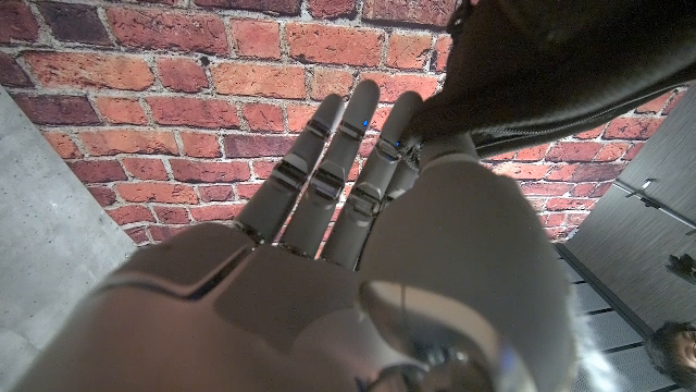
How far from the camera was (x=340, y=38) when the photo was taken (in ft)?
1.544

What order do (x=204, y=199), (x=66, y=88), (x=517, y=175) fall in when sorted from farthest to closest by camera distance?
(x=517, y=175)
(x=204, y=199)
(x=66, y=88)

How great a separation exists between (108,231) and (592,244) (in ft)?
9.029

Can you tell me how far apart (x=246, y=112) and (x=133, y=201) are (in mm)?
409

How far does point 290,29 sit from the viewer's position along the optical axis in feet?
1.488

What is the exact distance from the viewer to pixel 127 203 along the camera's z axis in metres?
0.644

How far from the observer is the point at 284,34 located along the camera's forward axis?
18.07 inches

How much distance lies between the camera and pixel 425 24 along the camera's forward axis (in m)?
0.473

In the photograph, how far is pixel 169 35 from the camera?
0.442 m

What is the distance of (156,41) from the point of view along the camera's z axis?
445mm

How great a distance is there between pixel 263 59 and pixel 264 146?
0.176m

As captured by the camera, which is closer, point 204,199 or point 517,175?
point 204,199

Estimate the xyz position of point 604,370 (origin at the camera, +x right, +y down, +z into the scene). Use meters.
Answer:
(1.465, 0.894, 1.409)

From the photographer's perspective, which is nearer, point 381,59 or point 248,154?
point 381,59

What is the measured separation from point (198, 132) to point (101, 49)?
18.8 cm

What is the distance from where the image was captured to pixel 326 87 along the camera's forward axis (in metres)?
0.518

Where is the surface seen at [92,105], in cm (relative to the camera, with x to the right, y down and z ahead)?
(-52.8, -18.7, 49.2)
